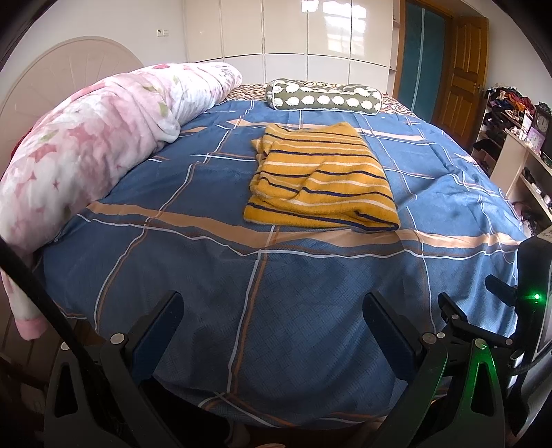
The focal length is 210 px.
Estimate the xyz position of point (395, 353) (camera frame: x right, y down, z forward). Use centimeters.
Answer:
(5.0, 5.0, 6.6)

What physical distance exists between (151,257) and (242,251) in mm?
113

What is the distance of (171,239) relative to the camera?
24.7 cm

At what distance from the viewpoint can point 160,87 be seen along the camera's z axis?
0.385 meters

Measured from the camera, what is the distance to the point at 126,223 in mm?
271

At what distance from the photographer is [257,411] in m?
0.144

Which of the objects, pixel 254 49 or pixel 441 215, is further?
pixel 254 49

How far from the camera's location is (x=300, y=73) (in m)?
1.666

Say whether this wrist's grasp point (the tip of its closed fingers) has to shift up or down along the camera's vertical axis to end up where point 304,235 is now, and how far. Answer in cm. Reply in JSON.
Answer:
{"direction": "up", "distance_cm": 3.1}

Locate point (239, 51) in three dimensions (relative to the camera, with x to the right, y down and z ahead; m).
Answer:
(-0.345, -1.786, 1.517)

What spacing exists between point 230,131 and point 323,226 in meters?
0.392

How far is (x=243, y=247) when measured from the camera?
24.4cm

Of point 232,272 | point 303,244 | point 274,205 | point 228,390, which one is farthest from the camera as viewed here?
point 274,205

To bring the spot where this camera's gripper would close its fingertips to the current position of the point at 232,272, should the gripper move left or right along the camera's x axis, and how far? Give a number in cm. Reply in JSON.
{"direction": "left", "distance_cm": 4.3}

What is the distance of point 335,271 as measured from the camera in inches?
8.43

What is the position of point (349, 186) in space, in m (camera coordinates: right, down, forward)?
(0.101, -0.060, 0.269)

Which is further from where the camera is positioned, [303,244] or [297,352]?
[303,244]

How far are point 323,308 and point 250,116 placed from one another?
0.599 metres

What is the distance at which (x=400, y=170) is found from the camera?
366 millimetres

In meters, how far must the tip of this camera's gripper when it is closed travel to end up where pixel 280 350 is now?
0.076

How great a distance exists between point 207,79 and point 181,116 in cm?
22.5

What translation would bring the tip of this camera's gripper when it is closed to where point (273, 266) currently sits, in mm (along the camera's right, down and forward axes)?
(0, 2, 91)

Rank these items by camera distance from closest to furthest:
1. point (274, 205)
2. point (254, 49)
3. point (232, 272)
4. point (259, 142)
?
point (232, 272) → point (274, 205) → point (259, 142) → point (254, 49)

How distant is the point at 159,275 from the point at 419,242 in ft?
1.061

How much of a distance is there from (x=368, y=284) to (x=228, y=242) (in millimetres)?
166

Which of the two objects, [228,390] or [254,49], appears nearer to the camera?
[228,390]

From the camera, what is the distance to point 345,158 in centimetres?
30.0
